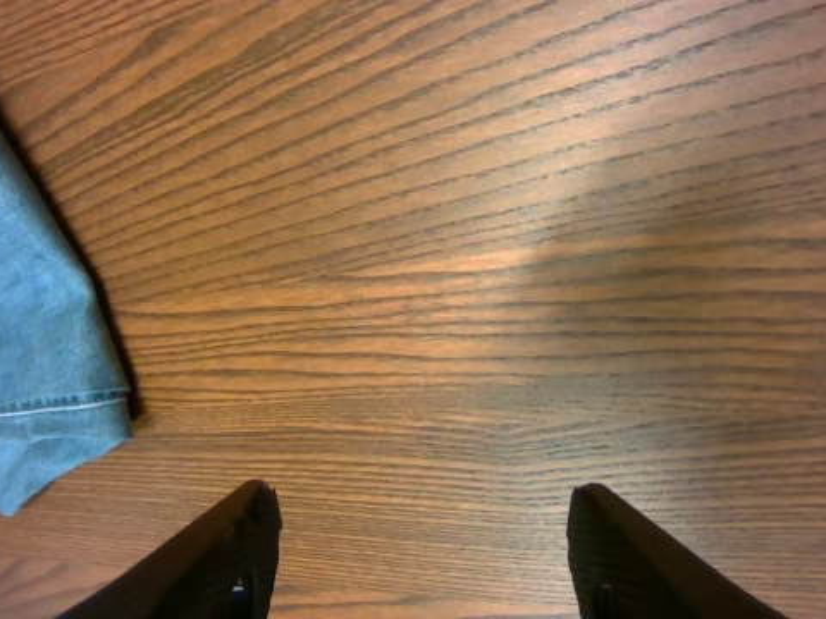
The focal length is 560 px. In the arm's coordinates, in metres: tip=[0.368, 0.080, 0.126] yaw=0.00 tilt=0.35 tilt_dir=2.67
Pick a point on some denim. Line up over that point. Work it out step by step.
Denim: at (0, 377)
Going straight down, the gripper lands at: (531, 309)
Error right in the picture ≈ -0.301 m
Error up in the picture ≈ -0.068 m
Picture right, in the arm's axes = (cos(yaw), sin(yaw)) = (cos(0.00), sin(0.00)) = (1.000, 0.000)
Picture up, in the arm's axes = (-sin(yaw), cos(yaw)) = (0.000, 1.000)
Move = error right × picture right + error up × picture up = -0.301 × (1.000, 0.000) + (-0.068) × (0.000, 1.000) = (-0.301, -0.068) m
Target = tip + move = (0.368, 0.080) + (-0.301, -0.068) = (0.067, 0.012) m
Length of the move = √((-0.301)² + (-0.068)²) = 0.309 m
Lined up before moving (within 0.02 m)? 0.309 ≥ 0.02, so no
